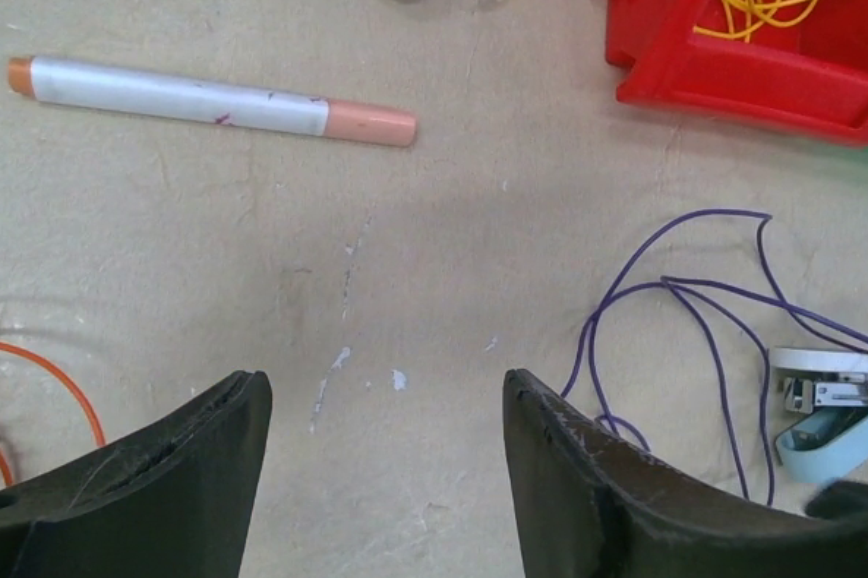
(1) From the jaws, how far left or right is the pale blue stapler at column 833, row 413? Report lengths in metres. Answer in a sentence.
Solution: Measured sideways from the fingers, the position of the pale blue stapler at column 833, row 413 is 0.186 m to the right.
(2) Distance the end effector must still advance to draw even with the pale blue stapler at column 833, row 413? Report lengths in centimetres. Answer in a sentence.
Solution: Moving straight along its axis, the tool tip reaches the level of the pale blue stapler at column 833, row 413 after 5.5 cm.
